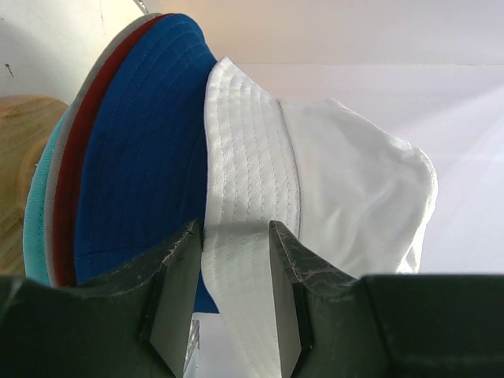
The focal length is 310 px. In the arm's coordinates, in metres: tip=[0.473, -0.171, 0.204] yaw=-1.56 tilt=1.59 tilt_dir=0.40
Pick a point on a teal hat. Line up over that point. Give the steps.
Teal hat: pixel (34, 228)
Going straight down, the gripper lands at: (230, 226)
Error right in the picture ≈ -0.004 m
Error up in the picture ≈ -0.001 m
Picture right, in the arm's axes = (cos(yaw), sin(yaw)) = (cos(-1.56), sin(-1.56)) = (0.011, -1.000)
Picture up, in the arm's axes = (-sin(yaw), cos(yaw)) = (1.000, 0.011)
Move = error right · picture right + error up · picture up = -0.004 · (0.011, -1.000) + (-0.001) · (1.000, 0.011) = (-0.001, 0.004) m
New position = tip + move = (0.473, -0.171) + (-0.001, 0.004) = (0.472, -0.167) m
Length of the move = √((-0.001)² + 0.004²) = 0.004 m
Lined up before moving (within 0.02 m)? 0.004 < 0.02, so yes
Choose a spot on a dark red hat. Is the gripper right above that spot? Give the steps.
Dark red hat: pixel (77, 165)
Going straight down, the gripper lands at: (230, 226)
Error right in the picture ≈ -0.032 m
Error up in the picture ≈ 0.010 m
Picture right, in the arm's axes = (cos(yaw), sin(yaw)) = (cos(-1.56), sin(-1.56)) = (0.011, -1.000)
Picture up, in the arm's axes = (-sin(yaw), cos(yaw)) = (1.000, 0.011)
Move = error right · picture right + error up · picture up = -0.032 · (0.011, -1.000) + 0.010 · (1.000, 0.011) = (0.010, 0.032) m
New position = tip + move = (0.473, -0.171) + (0.010, 0.032) = (0.483, -0.139) m
Length of the move = √(0.010² + 0.032²) = 0.034 m
Lined up (within 0.02 m)? 0.034 ≥ 0.02, so no
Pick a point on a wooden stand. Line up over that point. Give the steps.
Wooden stand: pixel (20, 142)
Going straight down, the gripper lands at: (230, 226)
Error right in the picture ≈ -0.021 m
Error up in the picture ≈ 0.086 m
Picture right, in the arm's axes = (cos(yaw), sin(yaw)) = (cos(-1.56), sin(-1.56)) = (0.011, -1.000)
Picture up, in the arm's axes = (-sin(yaw), cos(yaw)) = (1.000, 0.011)
Move = error right · picture right + error up · picture up = -0.021 · (0.011, -1.000) + 0.086 · (1.000, 0.011) = (0.086, 0.022) m
New position = tip + move = (0.473, -0.171) + (0.086, 0.022) = (0.559, -0.149) m
Length of the move = √(0.086² + 0.022²) = 0.089 m
Lined up before moving (within 0.02 m)? 0.089 ≥ 0.02, so no
